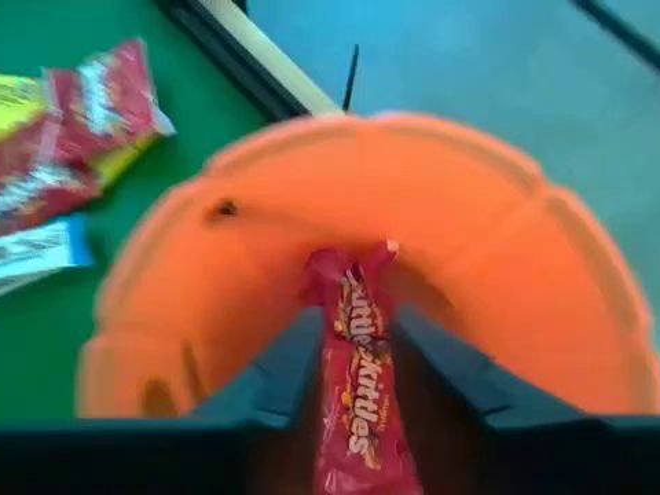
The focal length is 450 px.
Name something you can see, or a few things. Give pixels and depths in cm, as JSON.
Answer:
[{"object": "red candy packet", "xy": [354, 344], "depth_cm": 24.4}]

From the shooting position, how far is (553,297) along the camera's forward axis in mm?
177

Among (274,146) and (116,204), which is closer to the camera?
(274,146)

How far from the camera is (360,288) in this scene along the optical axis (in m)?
0.249

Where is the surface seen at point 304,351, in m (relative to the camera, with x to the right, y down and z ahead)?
(-0.004, 0.018, 0.076)

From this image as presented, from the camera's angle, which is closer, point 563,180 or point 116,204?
point 116,204

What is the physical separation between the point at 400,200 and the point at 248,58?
0.172m

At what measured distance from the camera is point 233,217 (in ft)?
0.595

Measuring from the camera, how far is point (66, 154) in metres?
0.272

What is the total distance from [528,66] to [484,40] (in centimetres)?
15.7

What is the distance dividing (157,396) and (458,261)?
0.154 meters

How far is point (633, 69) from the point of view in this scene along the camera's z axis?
1.383 metres

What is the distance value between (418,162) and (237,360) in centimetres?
14.2

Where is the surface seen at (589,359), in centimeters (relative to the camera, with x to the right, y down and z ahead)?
(9.4, 4.1, 16.3)

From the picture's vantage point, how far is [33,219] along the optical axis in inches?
10.62

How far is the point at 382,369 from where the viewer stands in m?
0.241

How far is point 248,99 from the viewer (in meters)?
0.312

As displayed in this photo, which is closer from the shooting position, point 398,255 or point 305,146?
point 305,146
